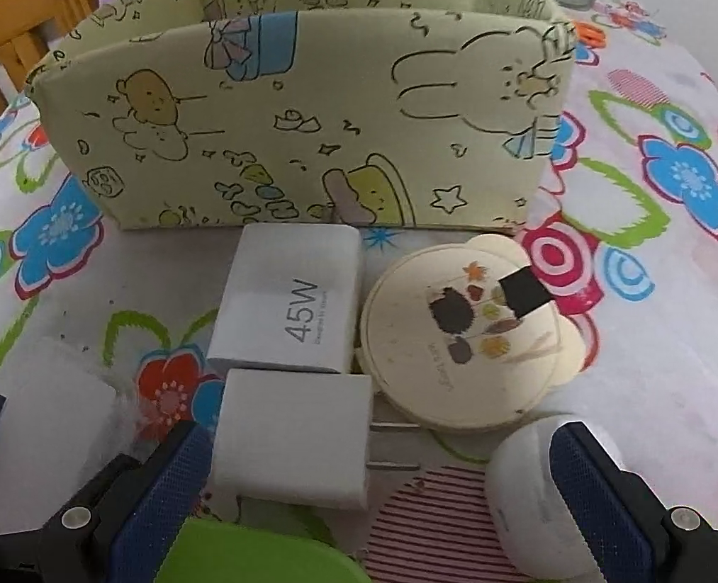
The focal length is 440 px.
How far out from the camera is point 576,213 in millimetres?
188

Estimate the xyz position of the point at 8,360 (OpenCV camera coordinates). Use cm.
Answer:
(-17.9, 3.3, 16.7)

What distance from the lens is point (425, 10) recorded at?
10.3cm

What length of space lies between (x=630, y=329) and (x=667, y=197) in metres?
0.10

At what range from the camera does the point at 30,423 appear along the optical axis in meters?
0.12

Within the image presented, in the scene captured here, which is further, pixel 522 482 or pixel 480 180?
pixel 480 180

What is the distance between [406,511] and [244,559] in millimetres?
55

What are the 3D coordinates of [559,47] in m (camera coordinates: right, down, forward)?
(0.057, -0.072, 0.103)

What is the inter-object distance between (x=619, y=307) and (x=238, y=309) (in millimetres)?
151

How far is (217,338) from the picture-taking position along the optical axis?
0.14 metres

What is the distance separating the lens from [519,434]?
0.415 ft

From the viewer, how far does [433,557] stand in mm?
119

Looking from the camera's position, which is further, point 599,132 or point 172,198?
point 599,132

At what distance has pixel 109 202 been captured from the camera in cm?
17.5

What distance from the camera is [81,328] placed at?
0.568 ft

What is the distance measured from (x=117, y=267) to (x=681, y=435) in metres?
0.26

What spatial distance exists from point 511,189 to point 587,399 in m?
0.08

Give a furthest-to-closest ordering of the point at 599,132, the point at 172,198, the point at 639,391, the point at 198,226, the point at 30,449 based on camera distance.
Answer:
the point at 599,132, the point at 198,226, the point at 172,198, the point at 639,391, the point at 30,449

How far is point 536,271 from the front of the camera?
0.17 metres

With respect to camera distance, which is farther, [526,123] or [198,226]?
[198,226]

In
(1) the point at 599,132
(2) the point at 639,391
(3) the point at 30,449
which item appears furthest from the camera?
(1) the point at 599,132

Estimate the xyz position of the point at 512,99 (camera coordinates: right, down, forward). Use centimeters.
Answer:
(4.7, -6.0, 12.1)

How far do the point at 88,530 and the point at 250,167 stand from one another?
130mm
